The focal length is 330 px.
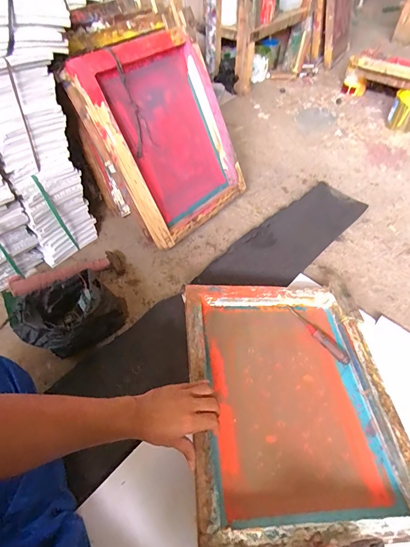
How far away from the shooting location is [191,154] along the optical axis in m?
0.96

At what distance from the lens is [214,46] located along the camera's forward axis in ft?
4.65

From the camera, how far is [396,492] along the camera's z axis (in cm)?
53.4

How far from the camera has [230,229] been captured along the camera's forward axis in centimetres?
98.2

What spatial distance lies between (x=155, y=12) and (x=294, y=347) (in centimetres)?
87.9

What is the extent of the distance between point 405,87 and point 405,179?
40.3cm

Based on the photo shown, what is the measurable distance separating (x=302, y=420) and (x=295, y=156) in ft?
3.00

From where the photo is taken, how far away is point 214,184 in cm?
101.5

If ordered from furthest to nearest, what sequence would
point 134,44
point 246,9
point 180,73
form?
point 246,9
point 180,73
point 134,44

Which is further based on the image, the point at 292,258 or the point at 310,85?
the point at 310,85

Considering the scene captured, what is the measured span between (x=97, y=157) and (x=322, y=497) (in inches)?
34.96

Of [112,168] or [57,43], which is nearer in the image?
[57,43]

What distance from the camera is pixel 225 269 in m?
0.86

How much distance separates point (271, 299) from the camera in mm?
745

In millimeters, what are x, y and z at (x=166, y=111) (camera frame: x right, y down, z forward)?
(-101, -425, 875)

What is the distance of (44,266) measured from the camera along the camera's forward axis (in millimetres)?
881

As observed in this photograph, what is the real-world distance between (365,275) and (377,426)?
15.22 inches

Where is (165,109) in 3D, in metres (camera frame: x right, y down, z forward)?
(-0.104, -0.427, 0.871)

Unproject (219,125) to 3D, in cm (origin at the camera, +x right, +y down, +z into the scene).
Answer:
(4.4, -43.4, 98.2)

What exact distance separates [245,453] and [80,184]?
72.3cm

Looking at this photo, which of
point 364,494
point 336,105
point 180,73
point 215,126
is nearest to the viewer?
point 364,494

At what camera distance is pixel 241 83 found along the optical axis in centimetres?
146.6
